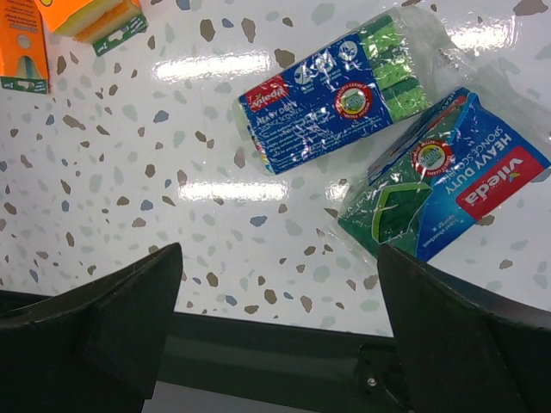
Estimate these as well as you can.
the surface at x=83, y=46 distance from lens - 34.4 centimeters
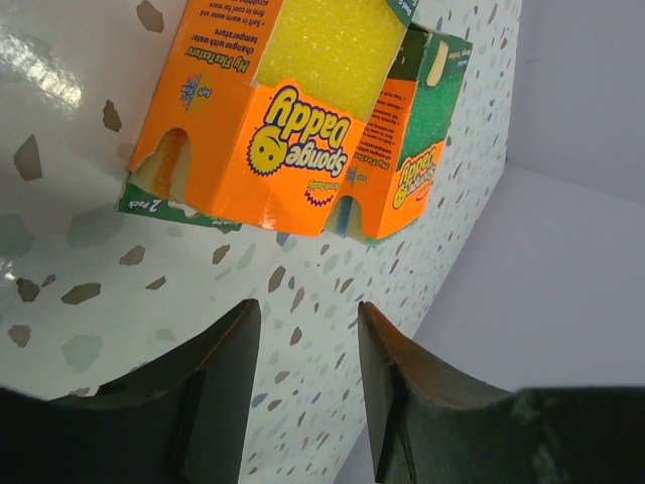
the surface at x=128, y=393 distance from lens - 6.8 centimeters
